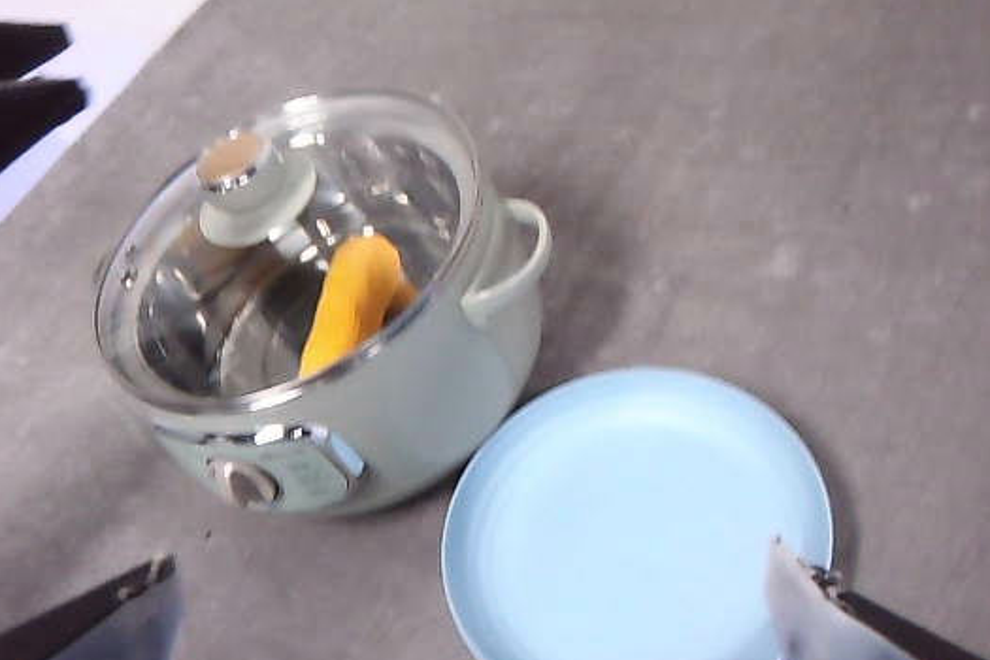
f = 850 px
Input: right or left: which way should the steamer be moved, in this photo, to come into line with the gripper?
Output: Right
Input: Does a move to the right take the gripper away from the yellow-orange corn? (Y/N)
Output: Y
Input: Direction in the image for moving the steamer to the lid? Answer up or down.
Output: Up
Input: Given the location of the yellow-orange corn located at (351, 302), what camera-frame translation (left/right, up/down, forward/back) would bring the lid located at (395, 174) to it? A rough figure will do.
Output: Left: 0.02 m, down: 0.08 m, back: 0.03 m
